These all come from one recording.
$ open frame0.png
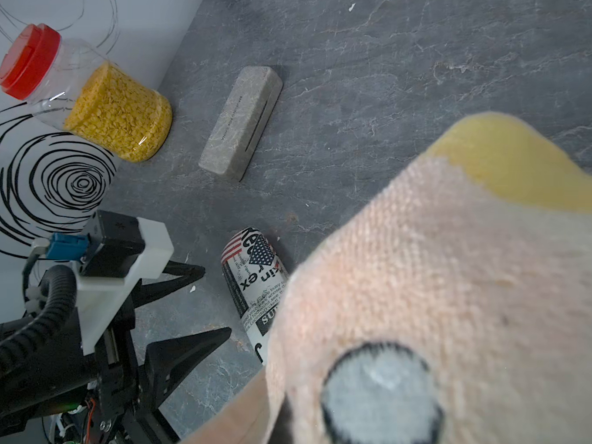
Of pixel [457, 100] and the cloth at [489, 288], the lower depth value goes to the cloth at [489, 288].
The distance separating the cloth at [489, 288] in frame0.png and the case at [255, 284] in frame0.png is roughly 285 mm.
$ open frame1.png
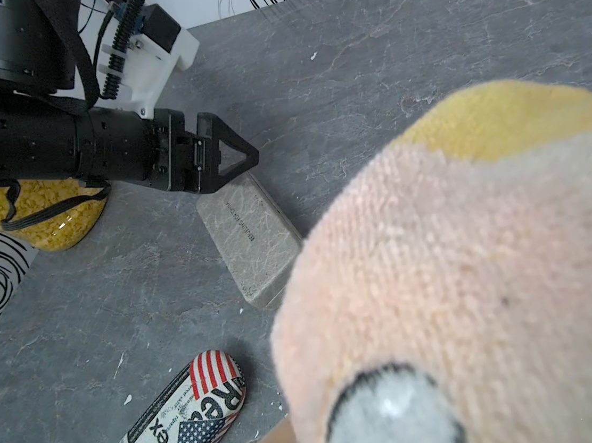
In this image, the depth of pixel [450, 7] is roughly 384 mm.
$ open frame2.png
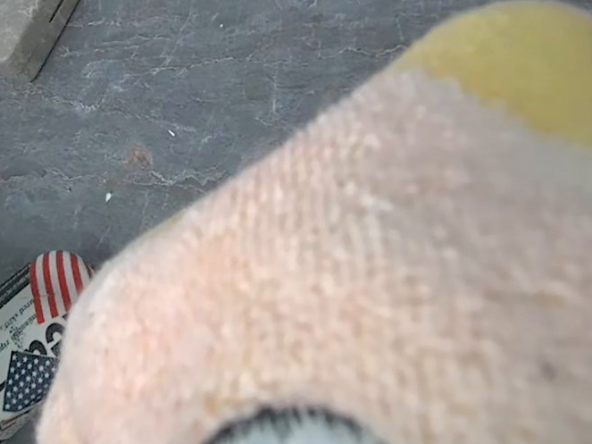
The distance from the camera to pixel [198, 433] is 64 mm.
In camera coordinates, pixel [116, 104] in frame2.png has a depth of 369 mm.
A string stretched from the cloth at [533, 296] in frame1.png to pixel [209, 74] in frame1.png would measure 654 mm.
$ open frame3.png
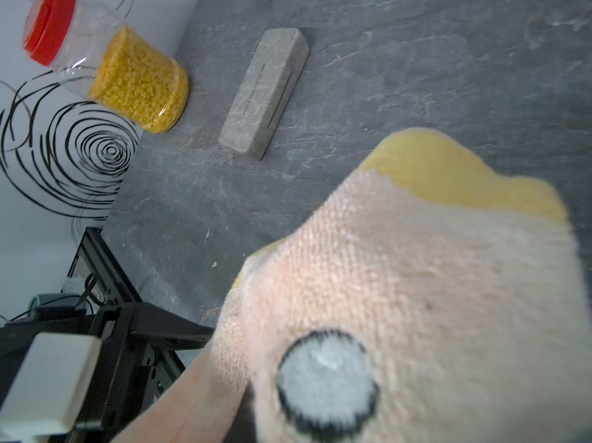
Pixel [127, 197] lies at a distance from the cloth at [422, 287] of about 610 mm.
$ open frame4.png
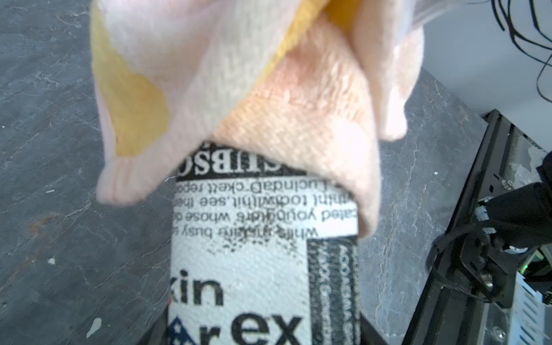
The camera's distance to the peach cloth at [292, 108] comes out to 61 mm.
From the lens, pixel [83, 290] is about 155 mm away.
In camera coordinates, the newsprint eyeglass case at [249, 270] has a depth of 61 mm.
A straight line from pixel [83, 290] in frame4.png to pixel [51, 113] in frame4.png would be 154 mm long.
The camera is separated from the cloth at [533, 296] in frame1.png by 46 mm.
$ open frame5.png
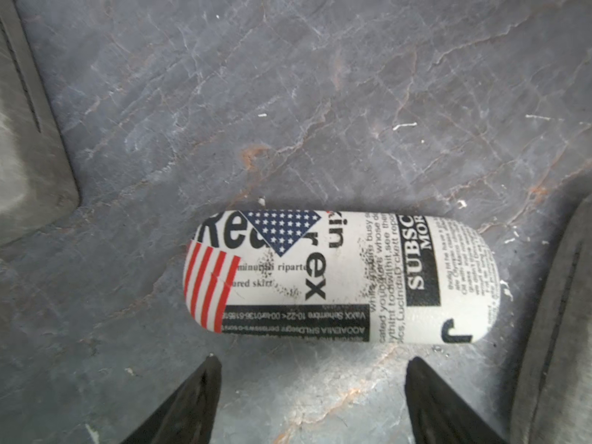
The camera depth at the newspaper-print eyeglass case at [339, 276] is 118 mm.
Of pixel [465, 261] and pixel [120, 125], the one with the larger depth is pixel [120, 125].
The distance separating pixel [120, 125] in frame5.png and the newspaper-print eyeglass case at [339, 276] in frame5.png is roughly 168 mm.
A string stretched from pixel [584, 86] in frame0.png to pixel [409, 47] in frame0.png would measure 180 mm.
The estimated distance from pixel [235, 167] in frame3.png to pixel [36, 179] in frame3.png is 458 mm.
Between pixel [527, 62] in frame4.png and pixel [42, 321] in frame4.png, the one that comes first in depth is pixel [42, 321] in frame4.png.
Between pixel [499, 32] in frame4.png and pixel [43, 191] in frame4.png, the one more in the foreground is pixel [43, 191] in frame4.png.
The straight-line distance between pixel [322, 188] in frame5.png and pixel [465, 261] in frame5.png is 86 mm.
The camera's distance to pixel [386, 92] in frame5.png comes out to 157 mm.
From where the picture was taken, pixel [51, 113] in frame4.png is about 202 mm away.
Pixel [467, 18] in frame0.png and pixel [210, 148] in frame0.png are 361 mm apart.
